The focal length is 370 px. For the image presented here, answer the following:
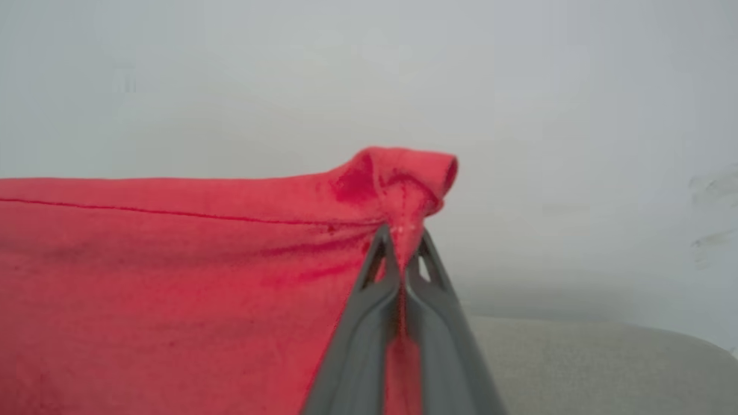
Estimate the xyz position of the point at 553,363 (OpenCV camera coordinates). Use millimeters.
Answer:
(194, 165, 365)

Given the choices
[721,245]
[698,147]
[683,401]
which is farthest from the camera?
[721,245]

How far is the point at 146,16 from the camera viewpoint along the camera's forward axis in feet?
1.399

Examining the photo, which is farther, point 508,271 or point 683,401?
point 508,271

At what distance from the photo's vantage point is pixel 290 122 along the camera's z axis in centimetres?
46.6

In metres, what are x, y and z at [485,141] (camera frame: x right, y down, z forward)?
(0.139, -0.079, 0.428)

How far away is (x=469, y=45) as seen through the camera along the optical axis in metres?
0.370

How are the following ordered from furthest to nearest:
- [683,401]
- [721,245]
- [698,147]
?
[721,245] > [698,147] > [683,401]

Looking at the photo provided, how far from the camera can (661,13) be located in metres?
0.315

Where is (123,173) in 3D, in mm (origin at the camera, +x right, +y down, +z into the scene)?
(-373, -52, 579)

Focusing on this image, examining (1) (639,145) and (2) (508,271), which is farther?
(2) (508,271)

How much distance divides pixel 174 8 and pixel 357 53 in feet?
0.683

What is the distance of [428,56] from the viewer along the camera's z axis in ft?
1.264

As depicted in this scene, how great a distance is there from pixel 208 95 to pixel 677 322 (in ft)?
2.504

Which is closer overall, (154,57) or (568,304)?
(154,57)

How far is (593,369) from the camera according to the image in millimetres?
354

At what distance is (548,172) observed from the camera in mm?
434

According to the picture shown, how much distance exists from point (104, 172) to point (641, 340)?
2.534ft

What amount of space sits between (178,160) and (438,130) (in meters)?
0.370

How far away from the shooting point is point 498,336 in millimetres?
405

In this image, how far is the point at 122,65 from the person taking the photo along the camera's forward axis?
0.469m

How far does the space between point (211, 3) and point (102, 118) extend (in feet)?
0.834

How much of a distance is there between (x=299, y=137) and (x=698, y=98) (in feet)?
1.477
